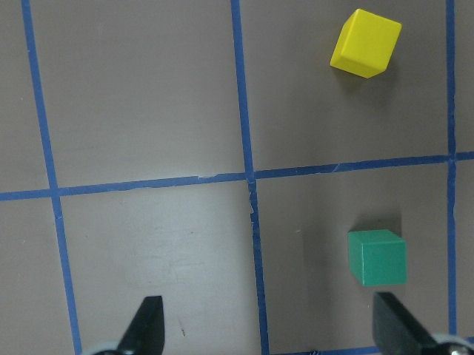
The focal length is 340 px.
to get to the yellow block near (366,44), which way does the gripper go and how far on each axis
Measure in centimeters. Tell me briefly. You'd move 11.4 cm right, 17.1 cm up and 20.7 cm forward.
Left of the end effector or right of it, where's the green block near (378,257)? Tell me briefly. Hmm, right.
In gripper-forward terms, how far away is the green block near (378,257) from the tips (centimeters)? Tell me briefly. Approx. 20.7 cm.
